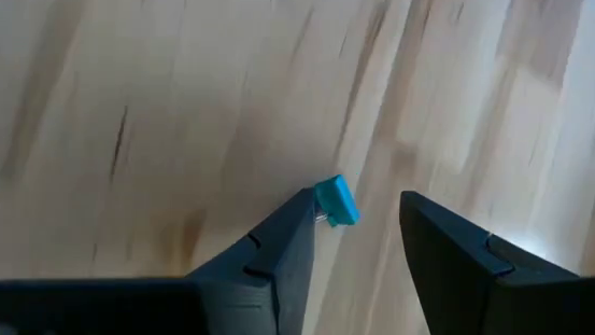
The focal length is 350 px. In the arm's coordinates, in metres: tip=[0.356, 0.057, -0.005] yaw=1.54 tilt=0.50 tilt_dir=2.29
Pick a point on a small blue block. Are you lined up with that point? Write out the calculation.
Small blue block: pixel (336, 201)
Going straight down, the gripper lands at: (359, 202)
Gap right in the picture ≈ -0.008 m
Gap up in the picture ≈ 0.001 m
Picture right, in the arm's axes = (cos(yaw), sin(yaw)) = (cos(1.54), sin(1.54)) = (0.031, 1.000)
Picture up, in the arm's axes = (-sin(yaw), cos(yaw)) = (-1.000, 0.031)
Move = gap right × picture right + gap up × picture up = -0.008 × (0.031, 1.000) + 0.001 × (-1.000, 0.031) = (-0.001, -0.008) m
New position = tip + move = (0.356, 0.057) + (-0.001, -0.008) = (0.355, 0.049) m
Distance to move = √((-0.001)² + (-0.008)²) = 0.008 m
Lined up (within 0.02 m)? 0.008 < 0.02, so yes
